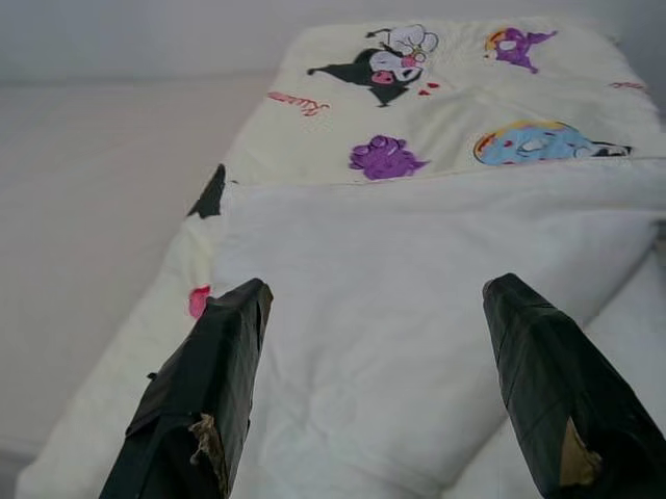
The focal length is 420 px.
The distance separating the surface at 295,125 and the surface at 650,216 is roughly 491 millimeters.
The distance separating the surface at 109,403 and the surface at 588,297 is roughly 450 millimeters.
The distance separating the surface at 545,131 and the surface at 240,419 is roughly 614 millimeters.
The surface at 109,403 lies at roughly 388 millimeters from the camera.
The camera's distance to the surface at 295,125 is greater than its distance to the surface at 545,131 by 108 millimeters.
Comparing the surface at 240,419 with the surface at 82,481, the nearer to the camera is the surface at 240,419.
